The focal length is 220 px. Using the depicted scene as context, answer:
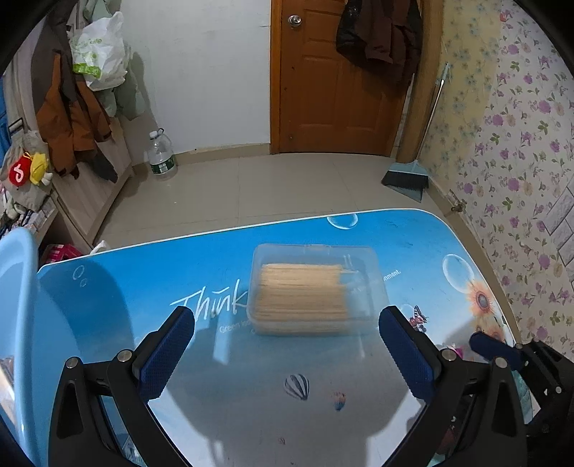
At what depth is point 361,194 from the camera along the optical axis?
3.770ft

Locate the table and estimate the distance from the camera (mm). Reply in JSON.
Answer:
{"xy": [413, 244], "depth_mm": 204}

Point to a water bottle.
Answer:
(161, 158)

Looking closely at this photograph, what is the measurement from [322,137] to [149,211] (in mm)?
1156

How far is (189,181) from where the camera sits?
1.19 m

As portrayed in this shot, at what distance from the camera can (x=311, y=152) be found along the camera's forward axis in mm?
1410

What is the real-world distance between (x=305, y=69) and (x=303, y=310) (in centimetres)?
131.2

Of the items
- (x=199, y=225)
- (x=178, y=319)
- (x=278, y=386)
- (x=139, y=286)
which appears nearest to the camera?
(x=178, y=319)

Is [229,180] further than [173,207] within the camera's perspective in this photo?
Yes

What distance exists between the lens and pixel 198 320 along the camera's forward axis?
0.488 feet

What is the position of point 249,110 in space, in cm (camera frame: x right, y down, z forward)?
(-21.9, -79.8, 114.4)

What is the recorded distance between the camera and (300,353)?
13.7 centimetres

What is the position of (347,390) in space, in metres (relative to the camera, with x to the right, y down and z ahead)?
(0.041, 0.097, 0.118)

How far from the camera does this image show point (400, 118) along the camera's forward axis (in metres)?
1.22

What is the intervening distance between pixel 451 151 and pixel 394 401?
1.37 meters

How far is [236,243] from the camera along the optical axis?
7.82 inches

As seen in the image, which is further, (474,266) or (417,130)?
(417,130)

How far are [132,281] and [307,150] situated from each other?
4.665ft

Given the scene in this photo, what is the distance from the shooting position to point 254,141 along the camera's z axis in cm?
131.7

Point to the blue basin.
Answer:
(16, 305)
